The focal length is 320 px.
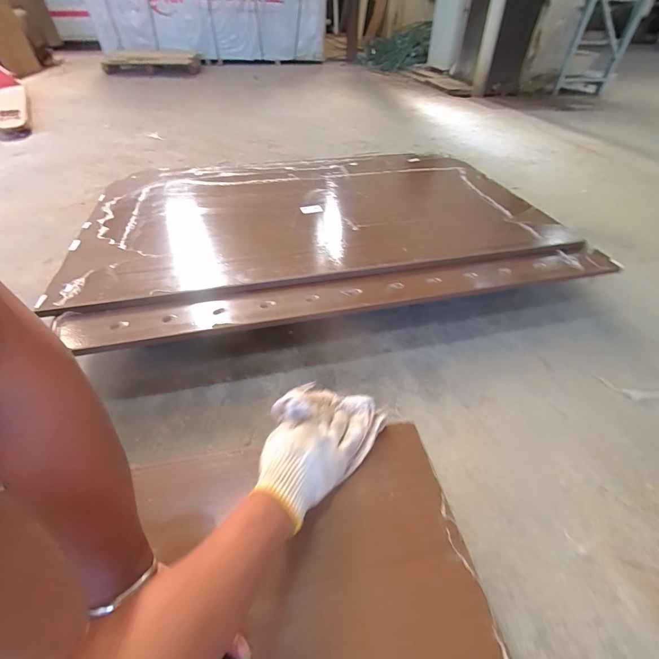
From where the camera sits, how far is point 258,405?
680mm

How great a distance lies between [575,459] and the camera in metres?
0.609

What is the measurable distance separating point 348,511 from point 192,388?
1.470ft

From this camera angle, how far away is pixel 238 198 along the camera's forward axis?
102.6 cm

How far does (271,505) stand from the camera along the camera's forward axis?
341mm

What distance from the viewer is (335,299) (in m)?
0.716

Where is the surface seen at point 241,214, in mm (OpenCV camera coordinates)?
(-263, -344, 966)

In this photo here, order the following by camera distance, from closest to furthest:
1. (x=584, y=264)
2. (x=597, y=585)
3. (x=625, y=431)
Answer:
(x=597, y=585) < (x=625, y=431) < (x=584, y=264)

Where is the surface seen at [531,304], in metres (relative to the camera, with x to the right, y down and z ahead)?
(0.572, -0.071, 0.915)

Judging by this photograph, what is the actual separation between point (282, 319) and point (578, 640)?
0.668m

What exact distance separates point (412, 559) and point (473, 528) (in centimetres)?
20.1

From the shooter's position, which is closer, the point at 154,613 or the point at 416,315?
the point at 154,613

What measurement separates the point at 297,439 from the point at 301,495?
65 mm

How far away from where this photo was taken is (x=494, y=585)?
1.546ft

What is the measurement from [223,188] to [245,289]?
54.7cm

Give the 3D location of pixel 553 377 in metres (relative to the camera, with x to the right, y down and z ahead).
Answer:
(0.516, 0.110, 0.743)

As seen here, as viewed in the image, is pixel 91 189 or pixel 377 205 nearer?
pixel 377 205

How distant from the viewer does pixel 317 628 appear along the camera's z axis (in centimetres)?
34.0

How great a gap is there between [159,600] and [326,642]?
19.6 centimetres

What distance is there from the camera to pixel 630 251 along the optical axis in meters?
1.134

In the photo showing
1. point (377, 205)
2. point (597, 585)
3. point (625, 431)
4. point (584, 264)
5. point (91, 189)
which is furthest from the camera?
point (91, 189)

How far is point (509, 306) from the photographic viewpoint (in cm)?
90.7
